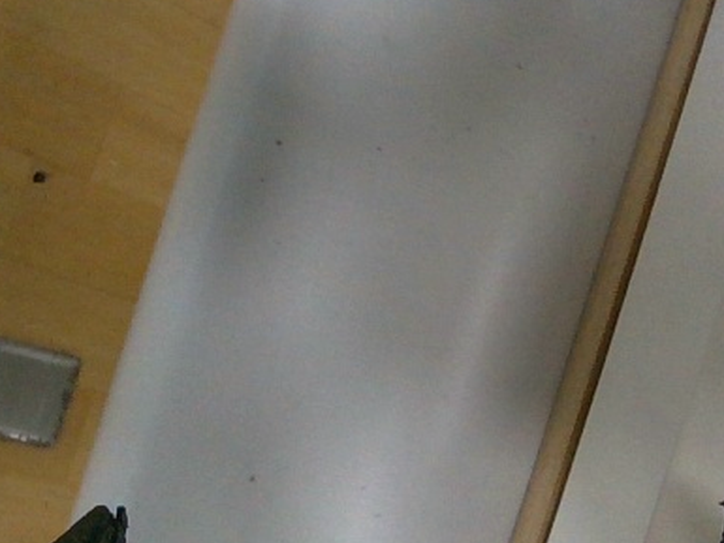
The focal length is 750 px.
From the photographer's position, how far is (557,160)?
26.7cm

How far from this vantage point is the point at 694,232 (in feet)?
0.82

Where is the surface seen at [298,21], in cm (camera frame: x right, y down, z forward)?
(-1.8, -6.8, 21.2)

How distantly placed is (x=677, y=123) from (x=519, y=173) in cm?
6.6

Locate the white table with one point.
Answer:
(392, 258)

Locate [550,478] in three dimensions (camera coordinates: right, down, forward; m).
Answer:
(0.067, 0.074, 0.264)

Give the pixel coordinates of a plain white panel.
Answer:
(666, 444)

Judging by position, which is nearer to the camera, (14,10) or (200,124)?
(200,124)

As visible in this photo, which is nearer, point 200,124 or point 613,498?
point 200,124

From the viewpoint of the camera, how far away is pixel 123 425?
0.19m

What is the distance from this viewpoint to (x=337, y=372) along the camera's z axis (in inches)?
8.90

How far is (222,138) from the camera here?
0.20 m

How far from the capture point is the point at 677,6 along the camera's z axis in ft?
0.96

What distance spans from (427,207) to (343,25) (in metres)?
0.06

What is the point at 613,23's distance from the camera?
0.908 feet

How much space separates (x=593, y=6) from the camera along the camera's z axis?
0.27 meters

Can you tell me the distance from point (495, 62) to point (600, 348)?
0.10 metres

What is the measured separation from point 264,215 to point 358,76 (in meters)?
0.05

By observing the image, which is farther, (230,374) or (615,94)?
(615,94)
